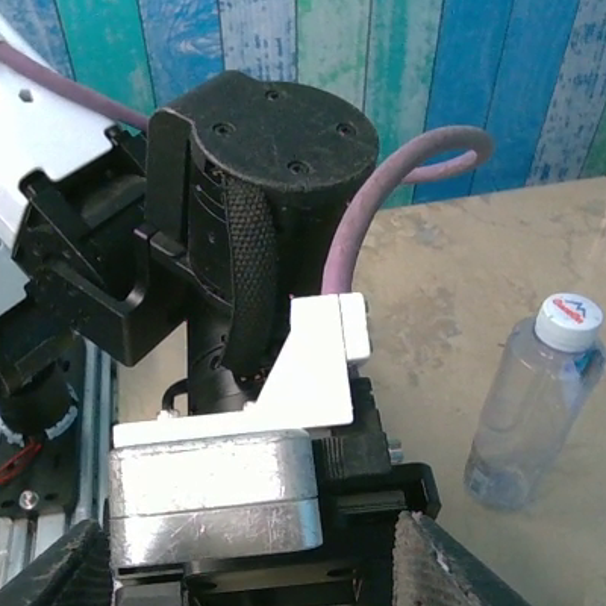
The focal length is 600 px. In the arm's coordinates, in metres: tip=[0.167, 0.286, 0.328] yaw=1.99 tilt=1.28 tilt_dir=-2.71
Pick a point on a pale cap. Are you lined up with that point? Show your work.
Pale cap: at (565, 317)
Going straight down, the gripper lands: below the image
Gap right in the image ≈ 0.167 m
Gap up in the image ≈ 0.199 m
Image right, in the arm's axes = (cos(yaw), sin(yaw)) = (cos(1.99), sin(1.99)) = (-0.407, 0.913)
Image up, in the arm's axes = (-sin(yaw), cos(yaw)) = (-0.913, -0.407)
Move = gap right * image right + gap up * image up = 0.167 * (-0.407, 0.913) + 0.199 * (-0.913, -0.407) = (-0.250, 0.071) m
New position = tip + move = (0.167, 0.286) + (-0.250, 0.071) = (-0.083, 0.357) m
Distance to move = sqrt((-0.250)^2 + 0.071^2) = 0.260 m
Lined up (within 0.02 m)? 0.260 >= 0.02, so no
